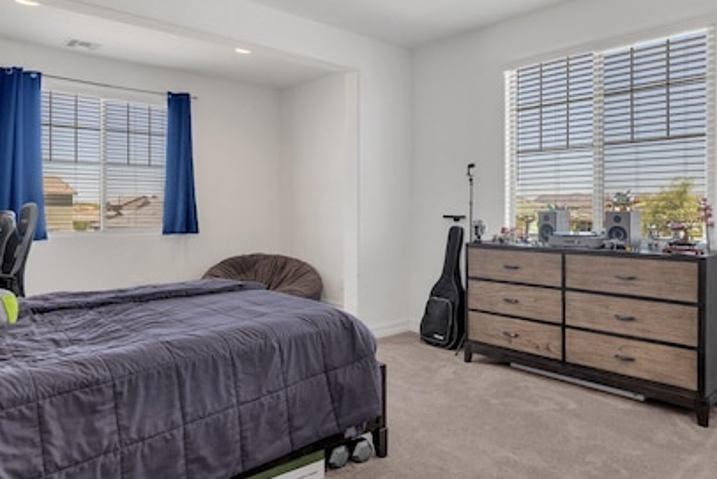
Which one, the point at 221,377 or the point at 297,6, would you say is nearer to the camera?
the point at 221,377

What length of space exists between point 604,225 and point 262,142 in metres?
3.94

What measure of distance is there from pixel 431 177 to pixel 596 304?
197 centimetres

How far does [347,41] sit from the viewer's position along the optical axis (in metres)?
4.37

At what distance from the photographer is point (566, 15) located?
12.4ft

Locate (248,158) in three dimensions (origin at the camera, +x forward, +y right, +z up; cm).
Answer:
(601, -124, 93)

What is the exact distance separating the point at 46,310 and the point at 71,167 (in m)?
2.89

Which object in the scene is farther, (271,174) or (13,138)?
(271,174)

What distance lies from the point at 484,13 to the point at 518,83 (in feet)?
2.03

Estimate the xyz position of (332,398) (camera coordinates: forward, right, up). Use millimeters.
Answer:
(2282, -105, -662)

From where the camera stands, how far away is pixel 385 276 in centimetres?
483

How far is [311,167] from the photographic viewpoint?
5880 mm

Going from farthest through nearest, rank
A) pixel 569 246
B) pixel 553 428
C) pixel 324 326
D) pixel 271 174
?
pixel 271 174
pixel 569 246
pixel 553 428
pixel 324 326

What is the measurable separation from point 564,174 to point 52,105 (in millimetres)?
4407

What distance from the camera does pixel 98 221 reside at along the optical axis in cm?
512

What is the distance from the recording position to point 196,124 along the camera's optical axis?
558cm

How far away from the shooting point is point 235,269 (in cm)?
570

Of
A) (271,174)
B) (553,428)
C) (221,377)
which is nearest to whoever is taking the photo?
(221,377)

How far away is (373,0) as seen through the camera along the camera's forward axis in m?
3.68

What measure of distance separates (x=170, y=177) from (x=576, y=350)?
4.06 m

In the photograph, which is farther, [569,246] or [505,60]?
[505,60]

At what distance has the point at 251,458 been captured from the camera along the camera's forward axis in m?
2.04

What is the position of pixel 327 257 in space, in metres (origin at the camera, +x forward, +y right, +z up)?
(5.77, -0.33, -0.18)
